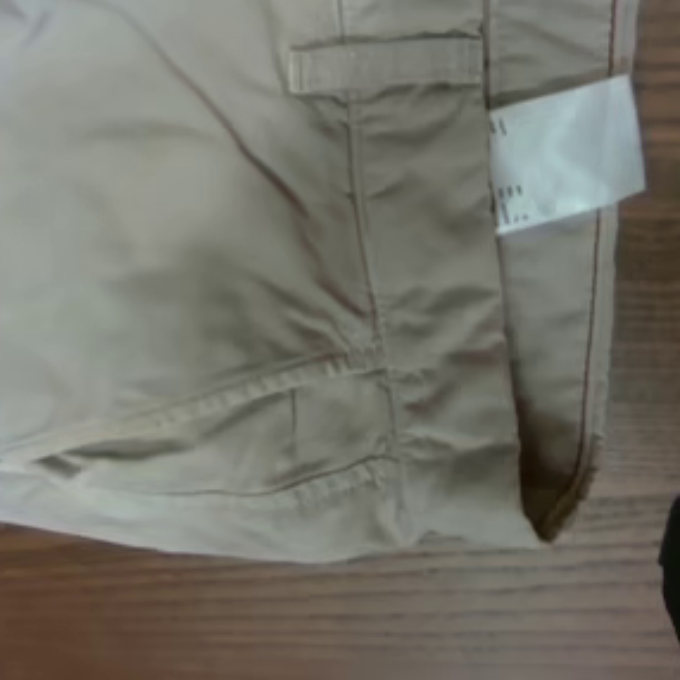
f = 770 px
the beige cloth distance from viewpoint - 27.4 centimeters
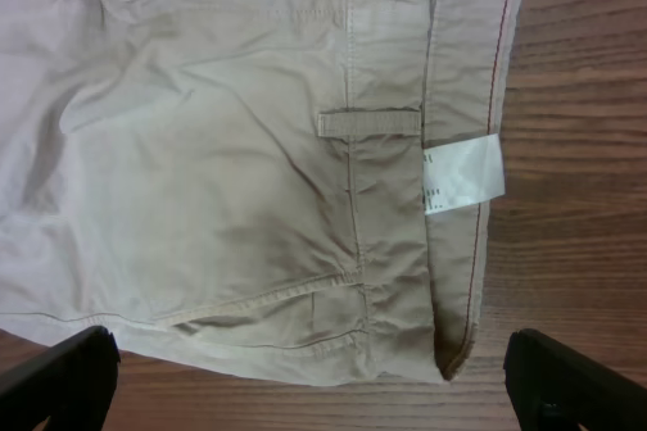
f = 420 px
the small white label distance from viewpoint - 23.4 centimeters
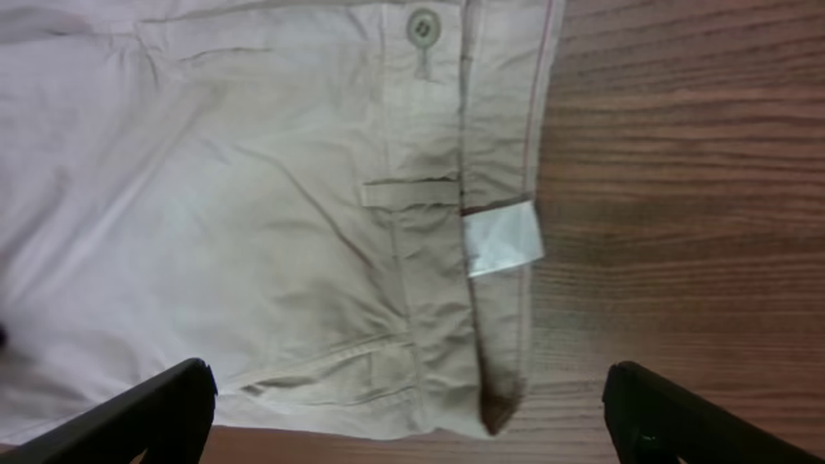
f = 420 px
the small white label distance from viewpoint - 24.6 centimeters
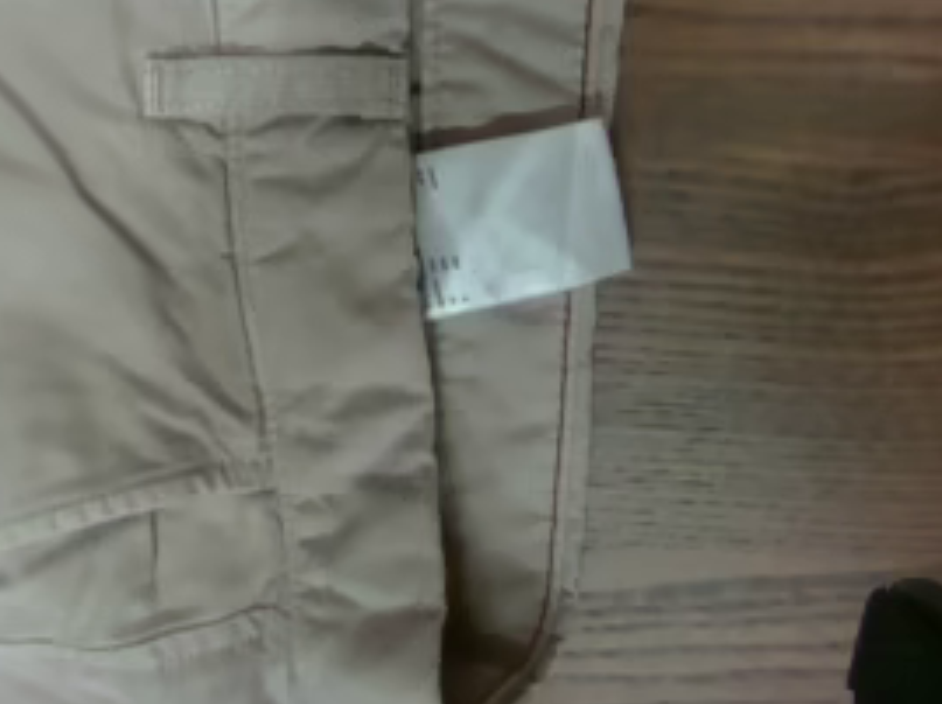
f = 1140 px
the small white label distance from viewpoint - 24.5 centimeters
